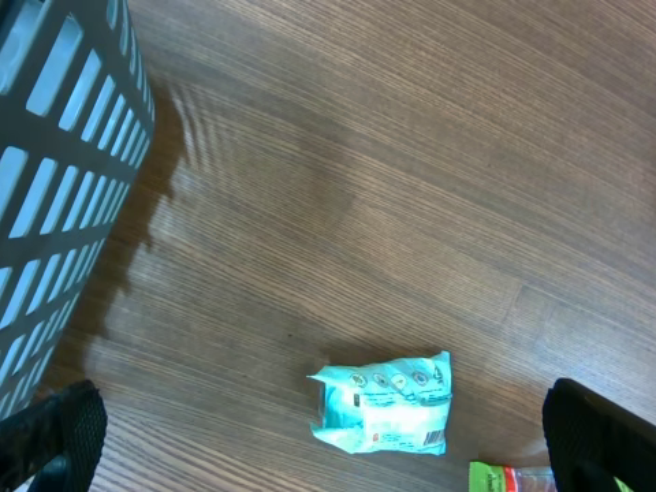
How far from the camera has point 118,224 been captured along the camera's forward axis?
1.037 ft

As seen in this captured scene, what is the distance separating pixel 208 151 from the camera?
324 mm

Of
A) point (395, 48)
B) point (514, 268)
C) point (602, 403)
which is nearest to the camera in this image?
point (602, 403)

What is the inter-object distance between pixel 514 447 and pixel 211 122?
36.4cm

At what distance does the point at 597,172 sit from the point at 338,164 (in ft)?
0.752

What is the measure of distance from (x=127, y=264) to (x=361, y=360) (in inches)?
7.48

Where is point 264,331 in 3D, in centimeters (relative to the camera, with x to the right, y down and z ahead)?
(-4.8, 6.5, 33.7)

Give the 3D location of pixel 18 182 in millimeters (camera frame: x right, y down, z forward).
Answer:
(-99, -20, 141)

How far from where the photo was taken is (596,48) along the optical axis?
14.80 inches

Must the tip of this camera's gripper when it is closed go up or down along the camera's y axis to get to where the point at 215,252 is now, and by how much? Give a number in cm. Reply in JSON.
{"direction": "up", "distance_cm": 2.9}

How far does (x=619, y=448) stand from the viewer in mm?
70

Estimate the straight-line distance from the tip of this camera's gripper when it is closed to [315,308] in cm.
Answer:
24.8

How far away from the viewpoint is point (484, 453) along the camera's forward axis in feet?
1.225

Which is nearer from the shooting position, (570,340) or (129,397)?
(129,397)

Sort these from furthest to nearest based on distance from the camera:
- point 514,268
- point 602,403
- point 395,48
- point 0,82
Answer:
1. point 514,268
2. point 395,48
3. point 0,82
4. point 602,403

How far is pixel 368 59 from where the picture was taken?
34.2cm

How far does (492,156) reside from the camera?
364mm

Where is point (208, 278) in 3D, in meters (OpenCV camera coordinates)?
(-0.088, 0.024, 0.328)

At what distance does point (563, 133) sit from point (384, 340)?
0.232 m

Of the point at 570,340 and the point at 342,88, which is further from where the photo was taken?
the point at 570,340

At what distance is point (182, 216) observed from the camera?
32.3cm

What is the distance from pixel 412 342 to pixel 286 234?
0.133m

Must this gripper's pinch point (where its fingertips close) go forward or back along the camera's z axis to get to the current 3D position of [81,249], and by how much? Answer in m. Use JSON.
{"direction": "forward", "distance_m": 0.158}

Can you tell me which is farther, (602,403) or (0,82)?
(0,82)

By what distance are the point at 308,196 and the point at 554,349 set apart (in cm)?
24.9

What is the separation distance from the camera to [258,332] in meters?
0.336

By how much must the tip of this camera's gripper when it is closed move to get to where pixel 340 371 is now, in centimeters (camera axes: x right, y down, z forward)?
(1.1, 5.8, 23.1)
